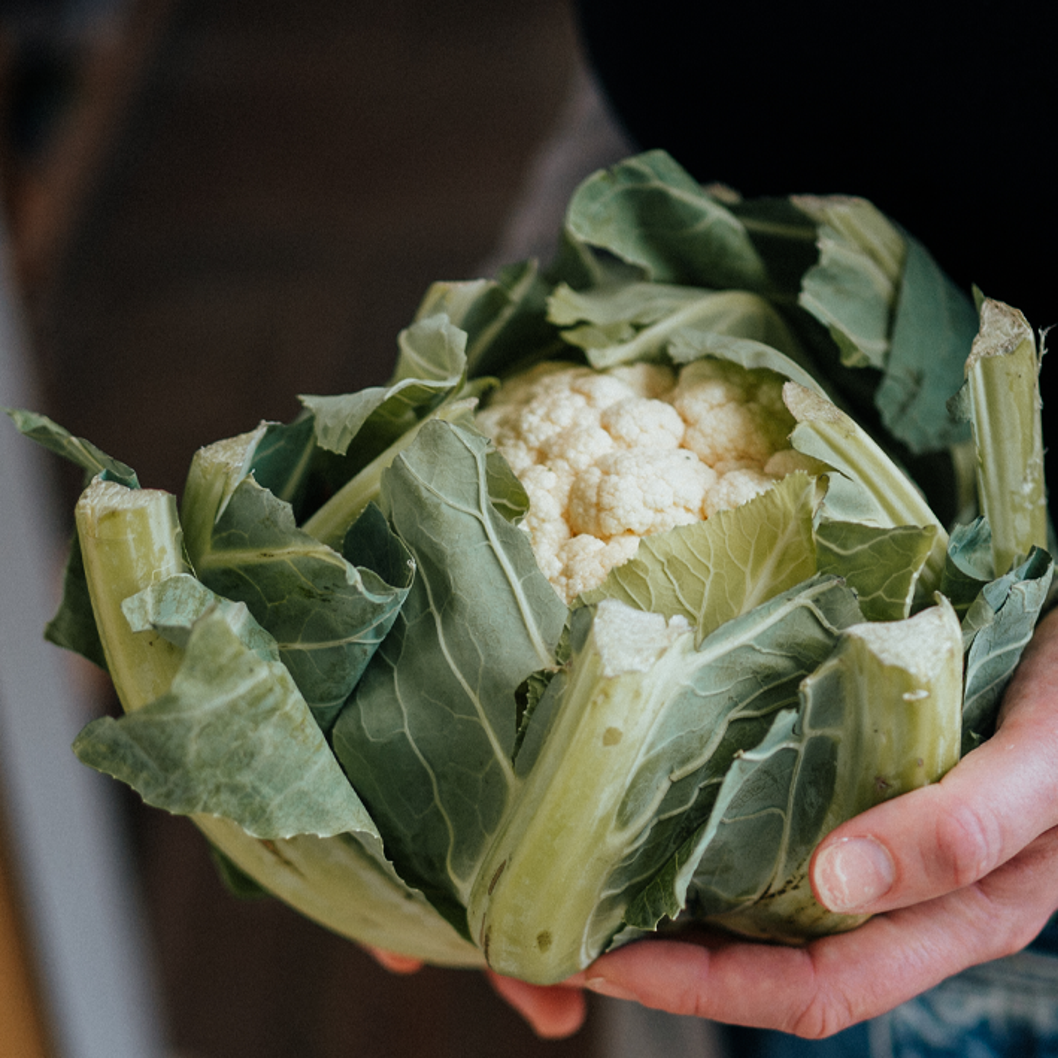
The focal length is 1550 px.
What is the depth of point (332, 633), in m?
0.33
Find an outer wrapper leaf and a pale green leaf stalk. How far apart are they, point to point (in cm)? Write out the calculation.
Outer wrapper leaf: pixel (446, 669), depth: about 33.6 cm
Pale green leaf stalk: pixel (152, 667), depth: about 33.1 cm
Gap across the image: about 6.2 cm
Depth gap = 33.6 - 33.1 = 0.5 cm
Total distance = sqrt(gap across the image^2 + depth gap^2) = sqrt(6.2^2 + 0.5^2) = 6.2 cm
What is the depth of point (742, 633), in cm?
31.5
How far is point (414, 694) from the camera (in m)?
0.34
